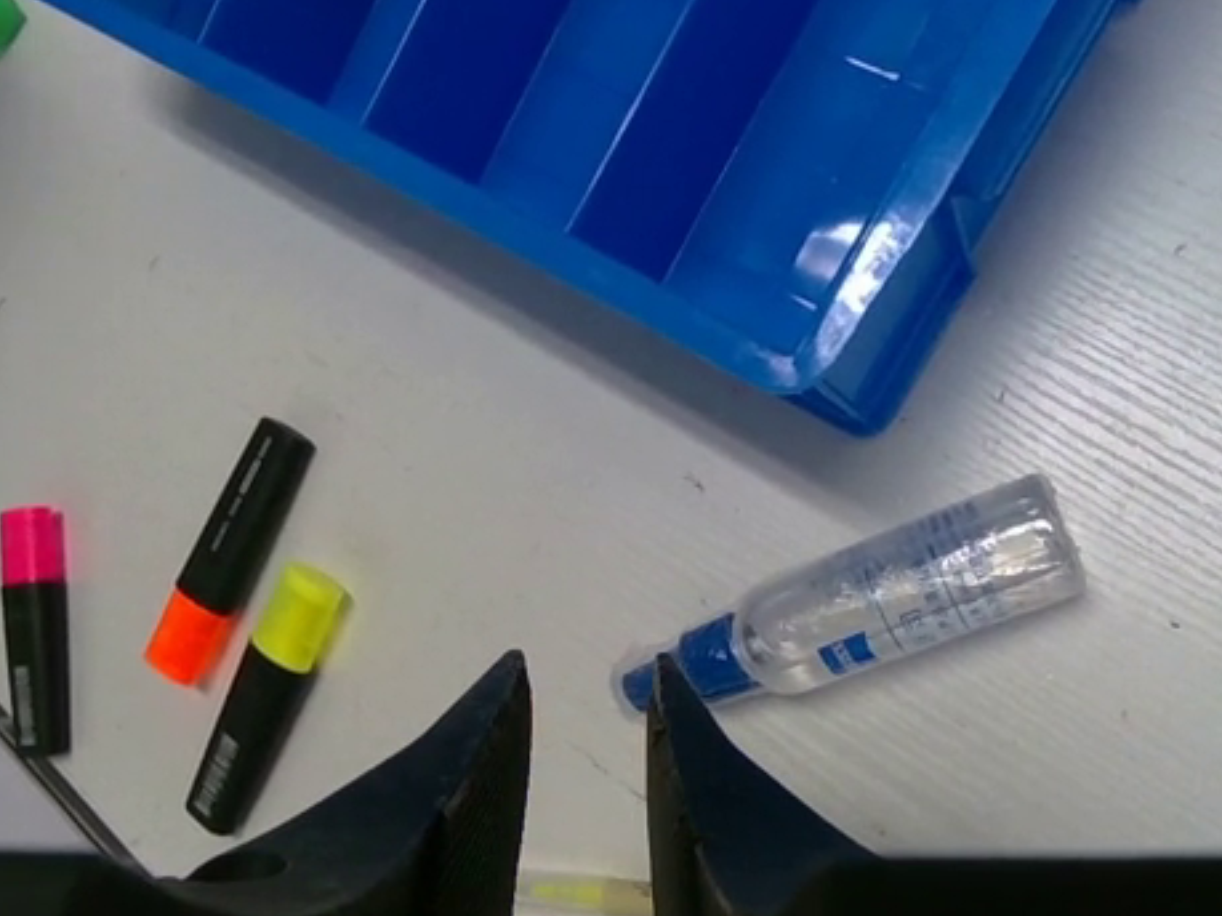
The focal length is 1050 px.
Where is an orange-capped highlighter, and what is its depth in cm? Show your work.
Location: (219, 573)
Opposite edges: (170, 678), (290, 429)
Span in pixels = √((290 − 170)² + (678 − 429)²) = 276 px
Physical span ≈ 10.6 cm
Depth = focal length × physical span / span in pixels = 1050 × 10.6 / 276 = 40.3 cm
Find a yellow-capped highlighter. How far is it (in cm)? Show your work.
Location: (296, 627)
Opposite edges: (232, 685), (298, 715)
Span in pixels = √((298 − 232)² + (715 − 685)²) = 72 px
Physical span ≈ 2.6 cm
Depth = focal length × physical span / span in pixels = 1050 × 2.6 / 72 = 37.9 cm
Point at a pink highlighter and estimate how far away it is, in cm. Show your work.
Location: (30, 533)
Opposite edges: (31, 507), (41, 757)
Span in pixels = √((41 − 31)² + (757 − 507)²) = 250 px
Physical span ≈ 10.5 cm
Depth = focal length × physical span / span in pixels = 1050 × 10.5 / 250 = 44.1 cm
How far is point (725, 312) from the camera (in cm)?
31.8
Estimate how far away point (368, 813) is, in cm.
8.9
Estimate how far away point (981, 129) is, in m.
0.211
